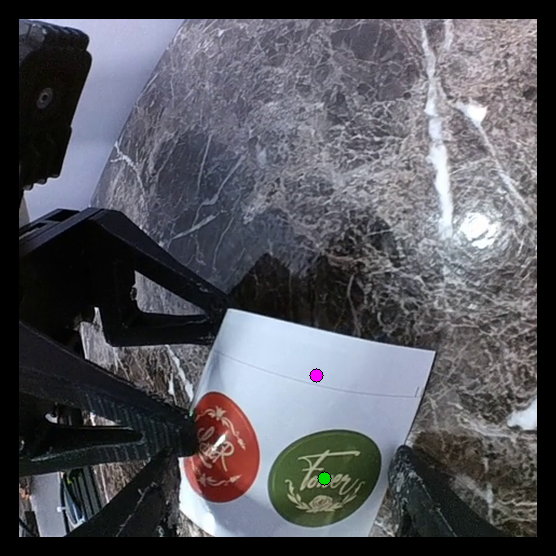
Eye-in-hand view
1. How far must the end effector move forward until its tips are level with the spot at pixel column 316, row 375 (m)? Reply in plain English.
0.010m in the pointing direction.
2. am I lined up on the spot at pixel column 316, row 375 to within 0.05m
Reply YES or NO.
YES
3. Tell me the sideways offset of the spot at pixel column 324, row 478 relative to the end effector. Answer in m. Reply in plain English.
It's 0.010m to the right.
